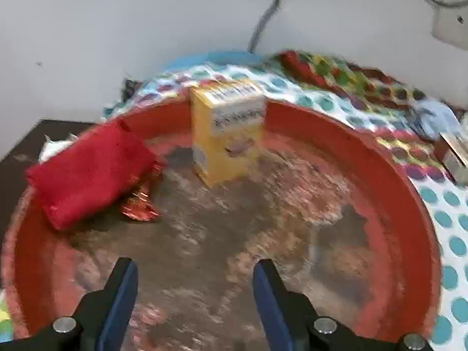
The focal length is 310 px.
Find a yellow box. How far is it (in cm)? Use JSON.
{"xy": [226, 112], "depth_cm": 22.4}
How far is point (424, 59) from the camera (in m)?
0.35
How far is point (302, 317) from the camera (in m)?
0.08
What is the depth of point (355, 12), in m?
0.35
